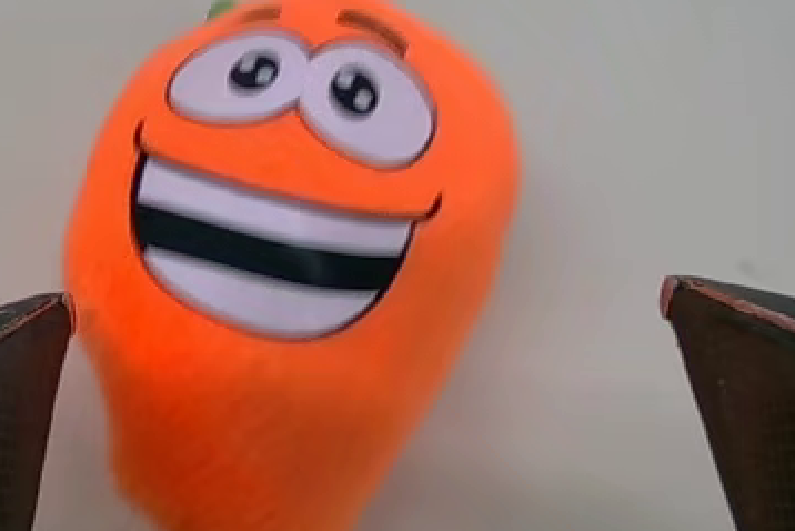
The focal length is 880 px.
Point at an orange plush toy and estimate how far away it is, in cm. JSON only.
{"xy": [296, 201], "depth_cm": 12.7}
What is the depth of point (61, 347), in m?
0.098
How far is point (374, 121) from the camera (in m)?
0.137
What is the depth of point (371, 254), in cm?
12.7
